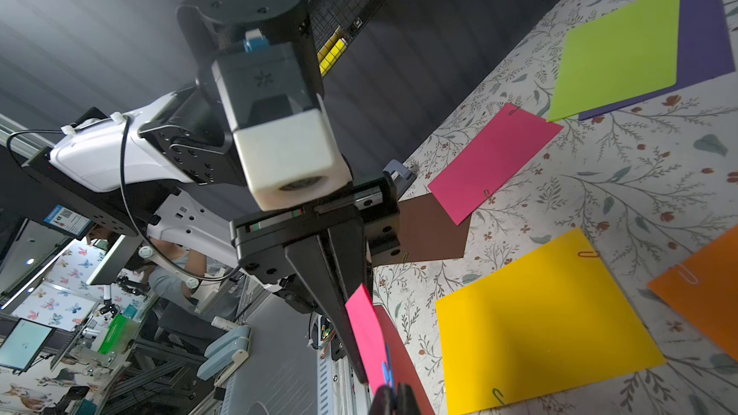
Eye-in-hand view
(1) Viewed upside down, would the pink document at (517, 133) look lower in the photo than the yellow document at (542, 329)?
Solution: yes
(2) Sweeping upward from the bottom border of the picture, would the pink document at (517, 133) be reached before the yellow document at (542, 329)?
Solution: no
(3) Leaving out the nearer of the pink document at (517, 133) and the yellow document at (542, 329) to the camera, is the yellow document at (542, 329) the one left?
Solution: no
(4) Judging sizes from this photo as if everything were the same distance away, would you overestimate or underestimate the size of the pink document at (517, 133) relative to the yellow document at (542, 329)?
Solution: underestimate
